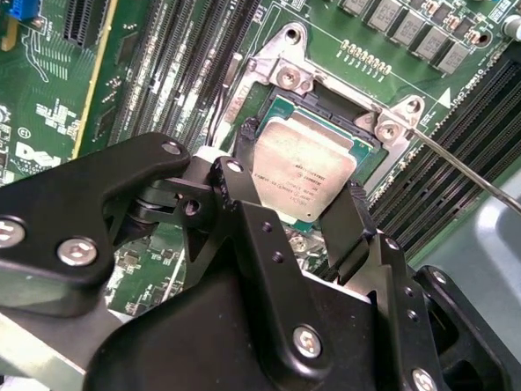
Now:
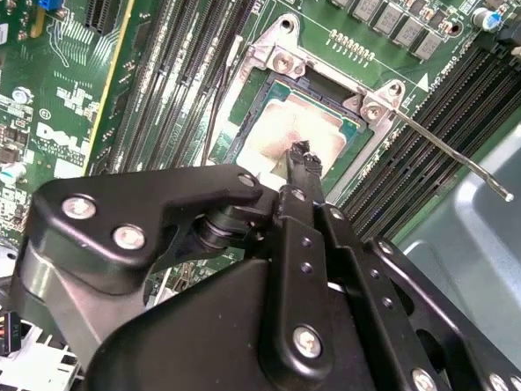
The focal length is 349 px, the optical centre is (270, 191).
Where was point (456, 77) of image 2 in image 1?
[483, 92]
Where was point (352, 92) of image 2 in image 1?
[365, 110]
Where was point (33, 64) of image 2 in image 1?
[8, 79]
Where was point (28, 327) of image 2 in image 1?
hidden
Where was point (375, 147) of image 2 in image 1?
[389, 168]
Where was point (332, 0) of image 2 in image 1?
[344, 7]
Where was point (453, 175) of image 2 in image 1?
[475, 198]
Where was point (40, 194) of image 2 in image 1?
out of view
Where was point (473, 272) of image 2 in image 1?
[499, 309]
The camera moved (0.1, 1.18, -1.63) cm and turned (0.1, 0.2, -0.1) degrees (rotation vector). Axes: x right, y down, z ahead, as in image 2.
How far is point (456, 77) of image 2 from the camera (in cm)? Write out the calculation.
In image 1: (483, 92)
Lens distortion: small
With the camera's turn undone = (483, 92) rotated by (-0.1, -0.2, 0.1) degrees = (481, 93)
Parallax in x = 481 - 456 = 25 px
Pixels from centre = 481 - 270 = 211 px
Depth = (focal length × move right - pixels from centre × move ahead) / parallax = (349 × 0.1 - 211 × (-1.63)) / 25 = (34.9 - (-343.93)) / 25 = 378.83 / 25 = 15.2 cm
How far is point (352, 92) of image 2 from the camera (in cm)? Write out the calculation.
In image 1: (365, 110)
Lens distortion: small
With the camera's turn undone = (365, 110) rotated by (-0.1, -0.2, 0.1) degrees = (364, 111)
Parallax in y = 111 - 92 = 19 px
Pixels from centre = 111 - 191 = -80 px
Depth = (focal length × move down - pixels from centre × move ahead) / parallax = (349 × 1.18 - (-80) × (-1.63)) / 19 = (411.82 - 130.4) / 19 = 281.42 / 19 = 14.8 cm
